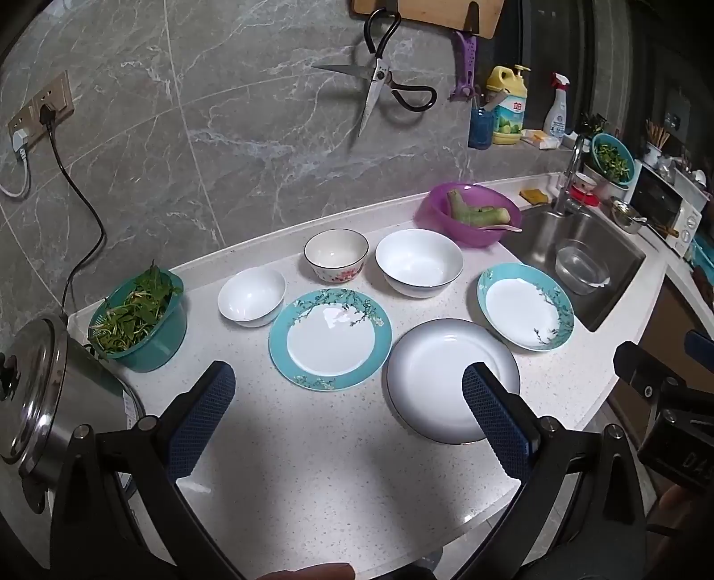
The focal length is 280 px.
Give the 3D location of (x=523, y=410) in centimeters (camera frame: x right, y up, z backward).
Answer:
(5.6, -3.9, -7.0)

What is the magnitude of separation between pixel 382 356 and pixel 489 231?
1.104 feet

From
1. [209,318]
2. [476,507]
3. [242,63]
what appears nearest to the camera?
[476,507]

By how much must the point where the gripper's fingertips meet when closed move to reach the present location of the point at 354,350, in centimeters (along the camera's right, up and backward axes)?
(0.7, -5.7, -28.1)

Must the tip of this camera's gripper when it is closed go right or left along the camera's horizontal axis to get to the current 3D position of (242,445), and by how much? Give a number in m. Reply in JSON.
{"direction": "left", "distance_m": 0.147}

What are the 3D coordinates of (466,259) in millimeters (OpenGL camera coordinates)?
(249, 64, -551)

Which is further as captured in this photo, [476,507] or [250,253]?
[250,253]

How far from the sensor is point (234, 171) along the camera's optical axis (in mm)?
424

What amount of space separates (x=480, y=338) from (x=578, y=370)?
0.679 ft

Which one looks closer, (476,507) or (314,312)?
(476,507)

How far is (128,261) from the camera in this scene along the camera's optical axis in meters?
0.423

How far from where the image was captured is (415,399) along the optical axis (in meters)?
0.348

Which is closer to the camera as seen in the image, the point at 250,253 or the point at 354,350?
the point at 354,350

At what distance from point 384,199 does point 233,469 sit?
1.943 feet

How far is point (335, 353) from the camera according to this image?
1.345 feet

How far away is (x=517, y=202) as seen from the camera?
735 millimetres

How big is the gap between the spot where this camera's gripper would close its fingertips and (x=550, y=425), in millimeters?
94

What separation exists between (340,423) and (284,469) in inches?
3.89

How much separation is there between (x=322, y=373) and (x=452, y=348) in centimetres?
20.2

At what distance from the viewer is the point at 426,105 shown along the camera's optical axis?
17.19 inches

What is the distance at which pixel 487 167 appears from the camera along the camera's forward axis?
25.89 inches

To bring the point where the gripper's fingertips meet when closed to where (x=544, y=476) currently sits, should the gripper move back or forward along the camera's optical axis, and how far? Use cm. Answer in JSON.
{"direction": "back", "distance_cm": 8.7}

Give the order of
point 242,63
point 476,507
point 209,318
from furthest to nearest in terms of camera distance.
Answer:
1. point 209,318
2. point 242,63
3. point 476,507

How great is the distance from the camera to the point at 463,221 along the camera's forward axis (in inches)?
21.71

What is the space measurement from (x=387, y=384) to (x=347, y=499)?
166 mm

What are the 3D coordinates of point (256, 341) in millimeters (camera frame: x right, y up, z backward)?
(-155, -87, -436)

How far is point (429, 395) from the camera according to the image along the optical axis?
351 mm
